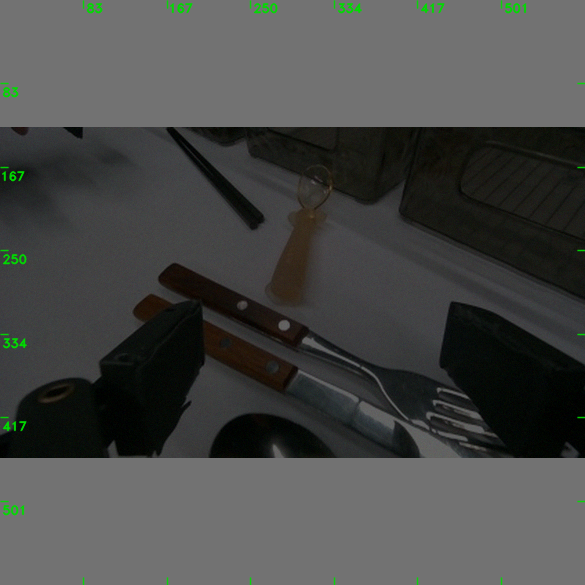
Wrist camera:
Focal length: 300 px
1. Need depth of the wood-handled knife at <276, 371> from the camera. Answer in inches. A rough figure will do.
5 inches
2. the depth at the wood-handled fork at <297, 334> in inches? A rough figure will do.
6 inches
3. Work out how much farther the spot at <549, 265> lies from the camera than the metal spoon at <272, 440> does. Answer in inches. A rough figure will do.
2 inches
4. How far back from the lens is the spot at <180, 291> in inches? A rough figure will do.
7 inches
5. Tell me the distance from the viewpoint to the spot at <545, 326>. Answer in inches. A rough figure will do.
6 inches
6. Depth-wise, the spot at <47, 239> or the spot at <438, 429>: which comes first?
the spot at <438, 429>
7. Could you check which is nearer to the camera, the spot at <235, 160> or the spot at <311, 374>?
the spot at <311, 374>
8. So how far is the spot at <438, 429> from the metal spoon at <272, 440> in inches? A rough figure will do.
3 inches
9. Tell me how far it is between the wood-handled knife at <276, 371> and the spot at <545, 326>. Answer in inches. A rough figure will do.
5 inches
